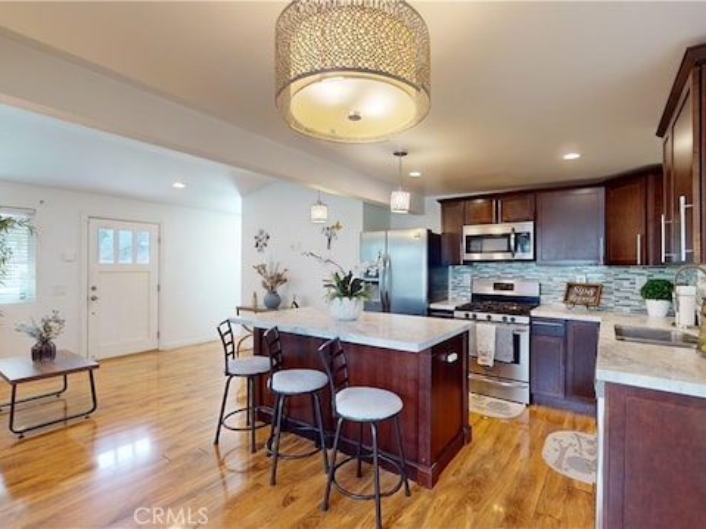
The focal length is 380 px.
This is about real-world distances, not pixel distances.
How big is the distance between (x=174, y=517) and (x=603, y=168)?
14.3 ft

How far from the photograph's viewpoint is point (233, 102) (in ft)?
7.62

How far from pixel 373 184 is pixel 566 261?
2225 mm

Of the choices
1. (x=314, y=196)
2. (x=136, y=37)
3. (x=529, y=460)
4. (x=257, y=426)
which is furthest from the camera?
(x=314, y=196)

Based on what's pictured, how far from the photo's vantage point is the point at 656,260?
3.29m

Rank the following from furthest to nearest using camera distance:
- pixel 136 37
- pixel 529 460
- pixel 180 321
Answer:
pixel 180 321, pixel 529 460, pixel 136 37

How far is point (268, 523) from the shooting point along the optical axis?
2.04 metres

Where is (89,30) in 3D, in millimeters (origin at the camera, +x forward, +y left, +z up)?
(1644, 1089, 973)

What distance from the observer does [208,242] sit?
23.1 feet

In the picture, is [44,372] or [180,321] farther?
[180,321]

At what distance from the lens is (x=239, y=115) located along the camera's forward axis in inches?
99.5

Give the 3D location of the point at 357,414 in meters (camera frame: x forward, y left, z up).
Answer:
(2.05, -0.03, -0.81)

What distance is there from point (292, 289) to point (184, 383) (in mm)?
1809

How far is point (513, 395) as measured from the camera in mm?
3736

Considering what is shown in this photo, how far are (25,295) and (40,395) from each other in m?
1.63

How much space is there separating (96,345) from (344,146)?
4.80 metres

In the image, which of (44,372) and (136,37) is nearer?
(136,37)

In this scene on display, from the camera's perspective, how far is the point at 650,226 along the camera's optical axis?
11.1ft

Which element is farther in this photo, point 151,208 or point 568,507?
point 151,208

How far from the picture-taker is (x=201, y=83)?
2088mm

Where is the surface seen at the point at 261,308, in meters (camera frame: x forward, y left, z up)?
(5.67, 1.32, -0.65)

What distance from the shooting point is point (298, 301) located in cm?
548

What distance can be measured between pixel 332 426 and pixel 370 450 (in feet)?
1.23
